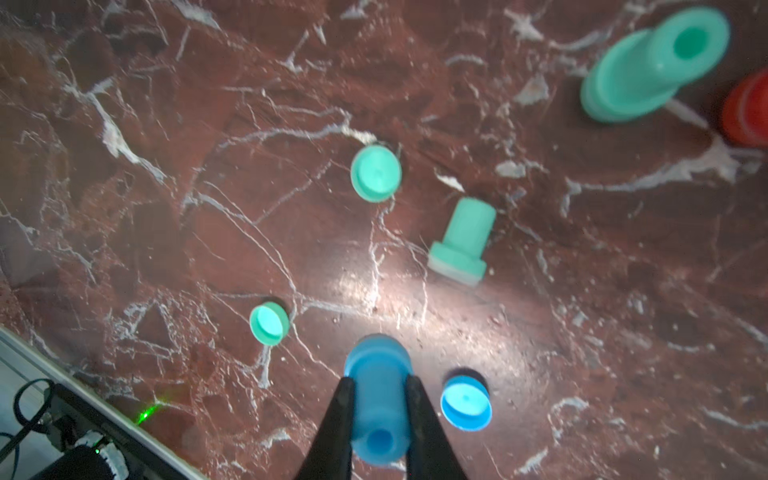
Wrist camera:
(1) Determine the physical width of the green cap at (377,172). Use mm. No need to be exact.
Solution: About 27 millimetres across.
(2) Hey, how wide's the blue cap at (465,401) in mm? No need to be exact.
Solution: 27 millimetres, roughly.
